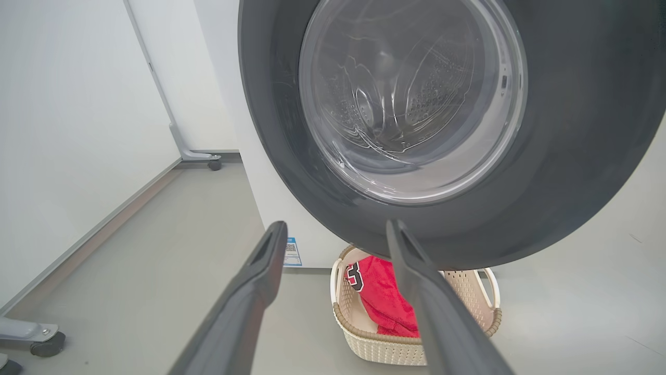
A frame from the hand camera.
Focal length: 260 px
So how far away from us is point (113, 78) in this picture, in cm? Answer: Approximately 78.5cm.
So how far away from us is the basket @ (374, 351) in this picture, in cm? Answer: Approximately 41.6cm.
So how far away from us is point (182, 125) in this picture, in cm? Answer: Approximately 105.6cm.
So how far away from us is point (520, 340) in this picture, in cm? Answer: Approximately 54.1cm.
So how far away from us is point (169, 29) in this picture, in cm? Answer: Approximately 83.4cm.
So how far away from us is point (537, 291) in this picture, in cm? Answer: Approximately 64.8cm.
